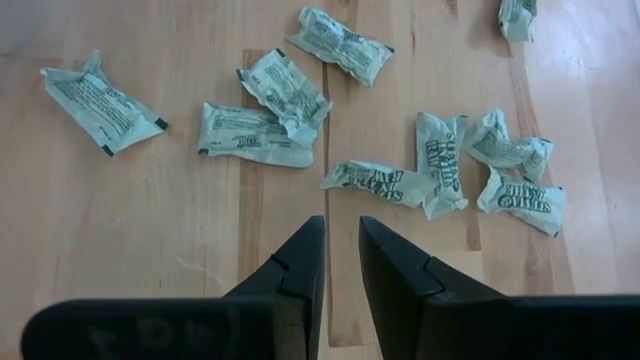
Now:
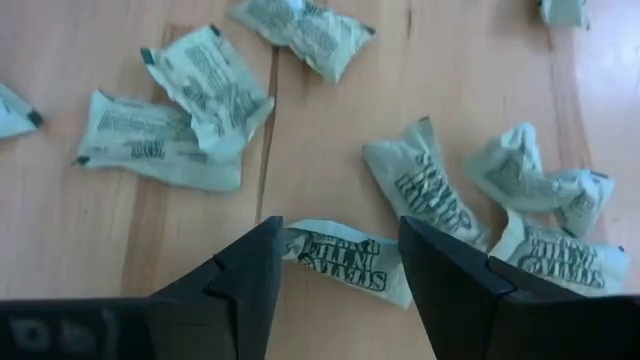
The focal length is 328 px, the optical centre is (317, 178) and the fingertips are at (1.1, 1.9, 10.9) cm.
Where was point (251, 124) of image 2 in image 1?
[317, 119]
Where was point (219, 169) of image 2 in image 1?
[299, 152]
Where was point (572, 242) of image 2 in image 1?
[530, 185]
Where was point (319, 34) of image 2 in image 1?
[358, 54]
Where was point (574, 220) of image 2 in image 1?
[530, 171]
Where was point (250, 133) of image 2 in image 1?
[319, 125]
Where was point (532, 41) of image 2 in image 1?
[496, 50]
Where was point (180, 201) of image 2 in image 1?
[273, 175]
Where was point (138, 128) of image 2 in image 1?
[241, 126]
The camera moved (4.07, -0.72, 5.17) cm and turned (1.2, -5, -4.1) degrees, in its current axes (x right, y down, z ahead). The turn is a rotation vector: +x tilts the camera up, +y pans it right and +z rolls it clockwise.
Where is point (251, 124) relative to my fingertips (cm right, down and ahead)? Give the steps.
Same point in image 1: (317, 119)
Lens distortion: small
Without the rotation = (317, 119) rotated by (-1.2, 5, 4.1) degrees = (350, 127)
Parallax in x = 350 - 251 = 99 px
Pixels from centre = 350 - 317 = 33 px
Depth = (focal length * move right - pixels from centre * move ahead) / parallax = (328 * 4.07 - 33 * 5.17) / 99 = (1334.96 - 170.61) / 99 = 1164.35 / 99 = 11.8 cm
Right of the camera = (x - centre x) * depth / focal length = (251 - 317) * 11.8 / 328 = -2.4 cm
Down from the camera = (y - centre y) * depth / focal length = (124 - 178) * 11.8 / 328 = -1.9 cm
Offset = (right, down, depth) - fingertips = (-2.4, -1.9, 11.8) - (1.1, 1.9, 10.9) = (-3.5, -3.8, 0.9) cm
Between the fingers? no
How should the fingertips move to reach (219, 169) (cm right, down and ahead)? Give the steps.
Same point in image 1: (299, 152)
Lens distortion: small
Without the rotation = (299, 152) rotated by (-1.2, 5, 4.1) degrees = (329, 159)
Parallax in x = 329 - 219 = 110 px
Pixels from centre = 329 - 317 = 12 px
Depth = (focal length * move right - pixels from centre * move ahead) / parallax = (328 * 4.07 - 12 * 5.17) / 110 = (1334.96 - 62.04) / 110 = 1272.92 / 110 = 11.6 cm
Right of the camera = (x - centre x) * depth / focal length = (219 - 317) * 11.6 / 328 = -3.5 cm
Down from the camera = (y - centre y) * depth / focal length = (169 - 178) * 11.6 / 328 = -0.3 cm
Offset = (right, down, depth) - fingertips = (-3.5, -0.3, 11.6) - (1.1, 1.9, 10.9) = (-4.6, -2.2, 0.7) cm
Between the fingers? no
